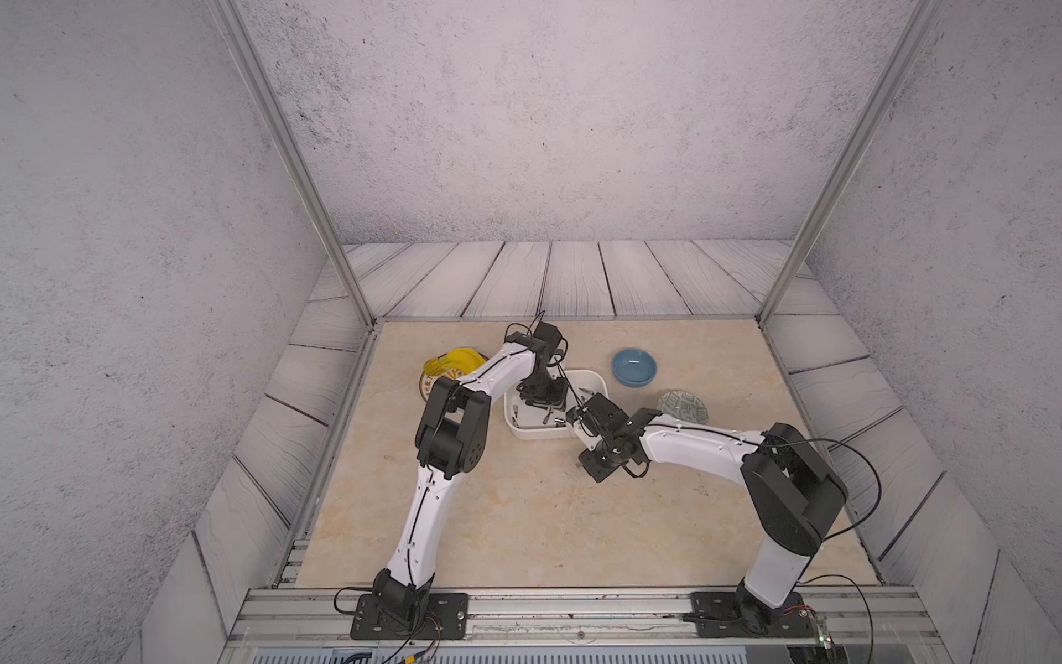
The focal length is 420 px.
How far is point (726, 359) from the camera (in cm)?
114.3
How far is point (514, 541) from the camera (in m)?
0.83
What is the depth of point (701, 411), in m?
0.98
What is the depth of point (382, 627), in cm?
73.3
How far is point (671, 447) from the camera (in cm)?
59.8
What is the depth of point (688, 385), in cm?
107.9
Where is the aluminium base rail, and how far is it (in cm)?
(844, 617), 75.4 cm
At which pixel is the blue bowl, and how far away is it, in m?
(635, 368), 1.092 m
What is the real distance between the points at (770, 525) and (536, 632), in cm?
46.9
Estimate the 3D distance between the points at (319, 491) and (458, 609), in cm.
41.2
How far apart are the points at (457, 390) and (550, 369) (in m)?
0.35
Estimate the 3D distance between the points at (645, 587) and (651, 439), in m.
0.35
